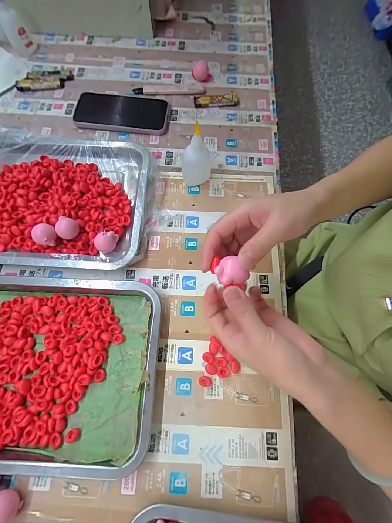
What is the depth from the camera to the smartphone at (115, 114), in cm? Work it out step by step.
Edge pixels: (75, 109), (169, 117)
Real size across the line of sight ≈ 16.6 cm
Size in the image = √((169 - 75)² + (117 - 109)²) = 94 px
Focal length ≈ 240 px
Depth = focal length × real size / size in the image = 240 × 16.6 / 94 = 42.4 cm
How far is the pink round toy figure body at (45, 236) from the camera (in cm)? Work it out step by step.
Edge pixels: (31, 235), (56, 235)
Real size across the line of sight ≈ 3.5 cm
Size in the image = 56 - 31 = 25 px
Depth = focal length × real size / size in the image = 240 × 3.5 / 25 = 33.6 cm
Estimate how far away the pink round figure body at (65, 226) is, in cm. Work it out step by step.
Edge pixels: (54, 228), (79, 228)
Real size across the line of sight ≈ 3.5 cm
Size in the image = 79 - 54 = 25 px
Depth = focal length × real size / size in the image = 240 × 3.5 / 25 = 33.6 cm
